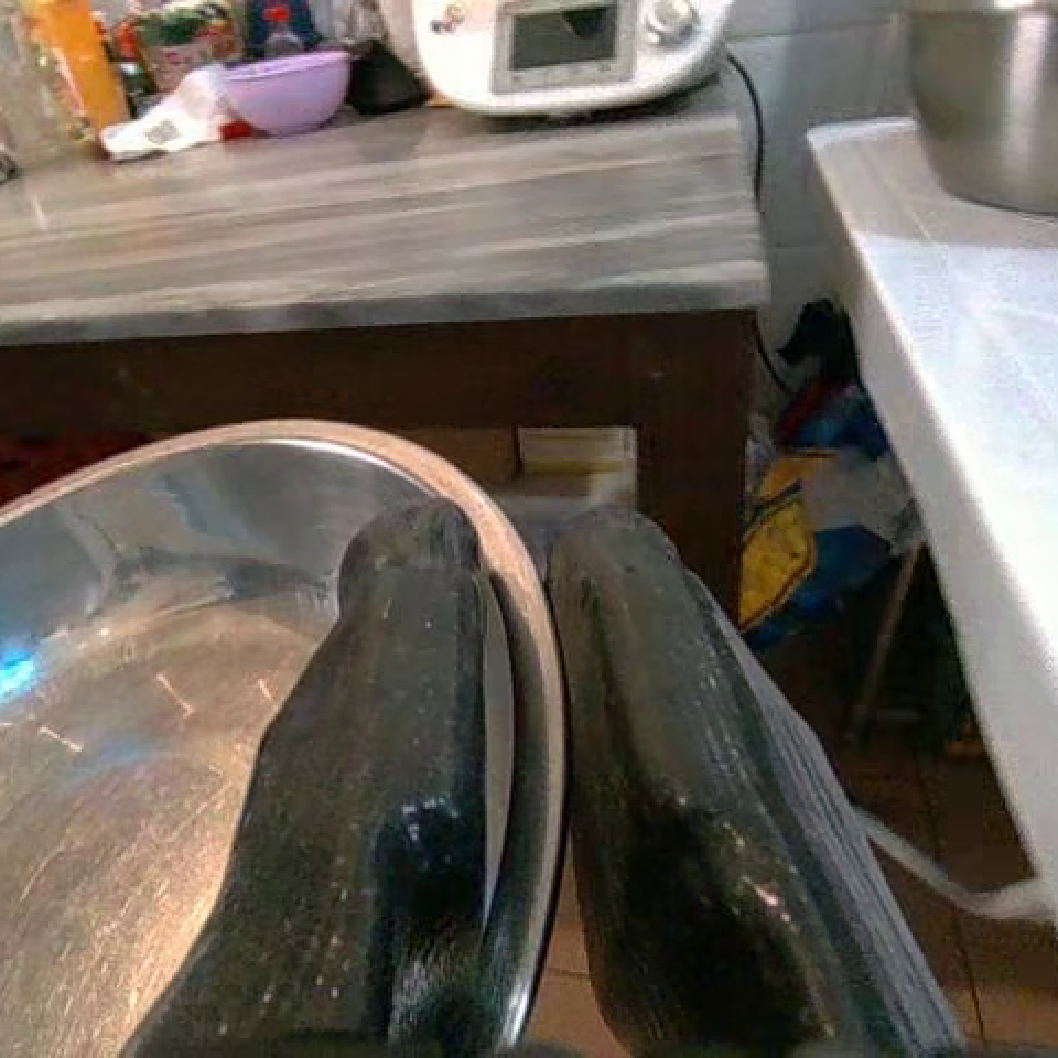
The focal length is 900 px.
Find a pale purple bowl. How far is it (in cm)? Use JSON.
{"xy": [289, 93], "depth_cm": 88.3}
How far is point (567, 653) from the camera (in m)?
0.085
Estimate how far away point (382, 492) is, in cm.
14.6
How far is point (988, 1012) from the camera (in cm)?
77.9
